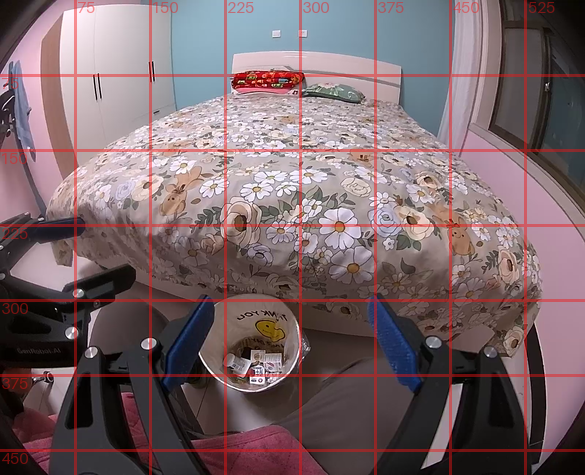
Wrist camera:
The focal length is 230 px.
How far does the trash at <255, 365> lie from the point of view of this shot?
around 62.0 cm
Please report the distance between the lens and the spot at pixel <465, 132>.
around 140.0 cm
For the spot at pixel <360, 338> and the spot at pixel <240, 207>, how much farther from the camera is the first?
around 32.7 cm
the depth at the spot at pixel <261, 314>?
around 60.3 cm
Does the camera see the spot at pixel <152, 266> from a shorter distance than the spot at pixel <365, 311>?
nope
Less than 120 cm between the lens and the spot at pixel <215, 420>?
yep
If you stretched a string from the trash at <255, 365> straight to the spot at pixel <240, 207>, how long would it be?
around 50.3 cm
